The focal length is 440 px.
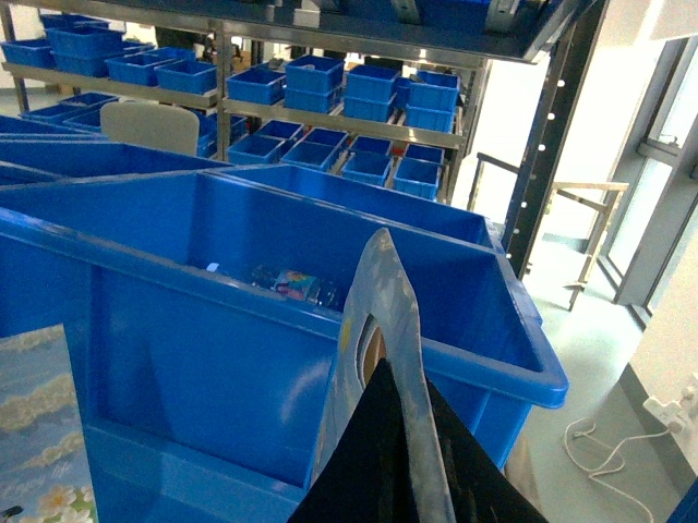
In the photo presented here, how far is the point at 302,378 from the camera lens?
30.6 cm

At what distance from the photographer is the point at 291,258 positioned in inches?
26.03

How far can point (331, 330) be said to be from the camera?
28.2cm

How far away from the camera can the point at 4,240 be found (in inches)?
12.81

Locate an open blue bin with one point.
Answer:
(272, 298)

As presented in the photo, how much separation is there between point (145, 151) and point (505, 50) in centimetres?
77.9

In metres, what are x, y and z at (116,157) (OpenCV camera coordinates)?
(-0.558, -0.264, 1.006)

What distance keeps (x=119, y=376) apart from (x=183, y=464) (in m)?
0.087

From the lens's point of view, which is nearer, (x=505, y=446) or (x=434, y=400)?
(x=434, y=400)

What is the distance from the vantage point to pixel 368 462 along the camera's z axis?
0.216 ft

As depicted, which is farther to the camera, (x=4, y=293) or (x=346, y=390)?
(x=4, y=293)

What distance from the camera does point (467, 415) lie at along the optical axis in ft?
0.943

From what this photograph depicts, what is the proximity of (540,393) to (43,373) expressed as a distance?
0.313 metres

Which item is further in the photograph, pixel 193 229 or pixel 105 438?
pixel 193 229

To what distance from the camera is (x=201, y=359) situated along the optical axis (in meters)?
0.322

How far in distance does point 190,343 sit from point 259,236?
0.360 m

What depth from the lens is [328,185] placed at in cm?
95.3

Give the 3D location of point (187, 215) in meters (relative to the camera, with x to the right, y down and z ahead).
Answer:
(-0.251, -0.083, 0.642)
